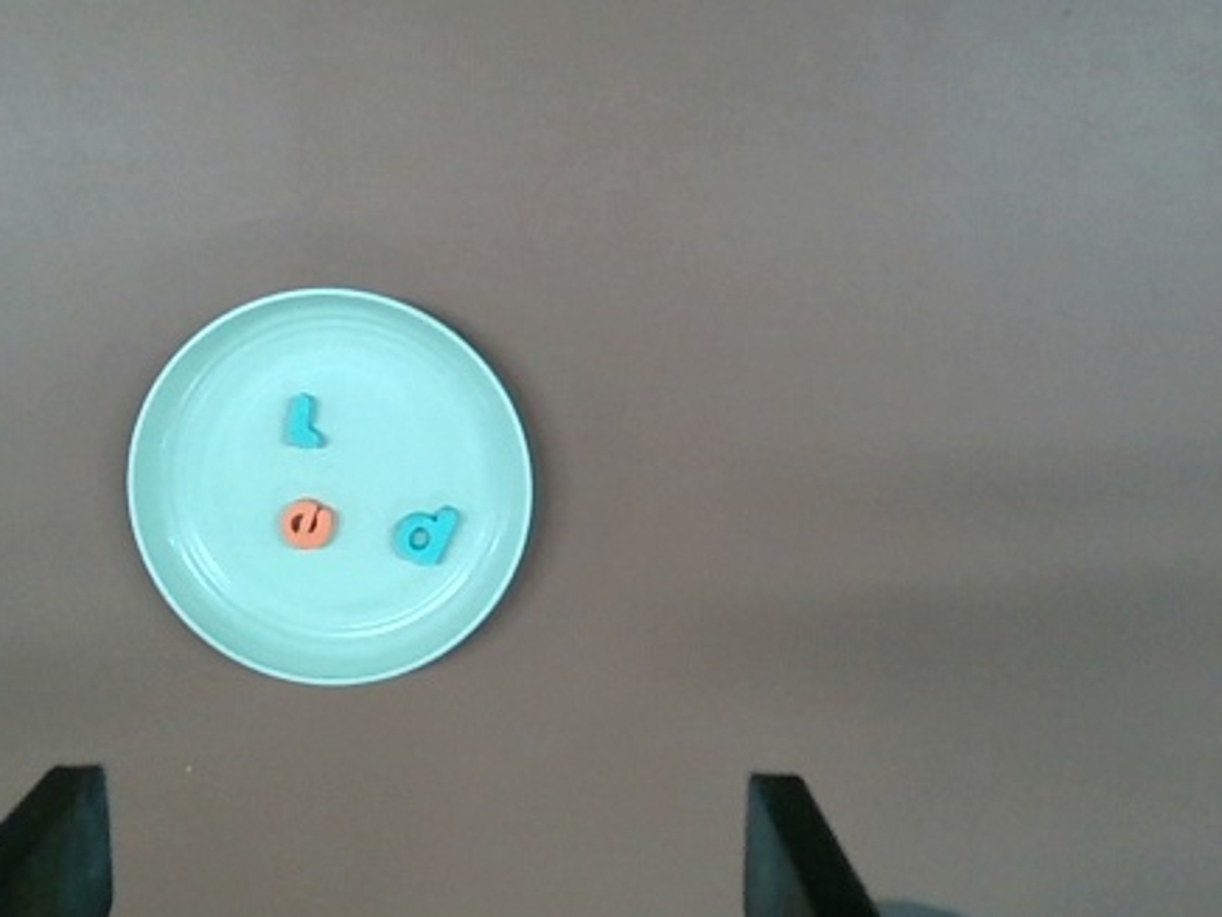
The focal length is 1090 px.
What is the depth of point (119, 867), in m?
0.59
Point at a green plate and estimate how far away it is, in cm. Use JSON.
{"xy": [410, 419], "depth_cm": 54.8}
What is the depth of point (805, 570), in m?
0.56
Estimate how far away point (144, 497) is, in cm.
53.7
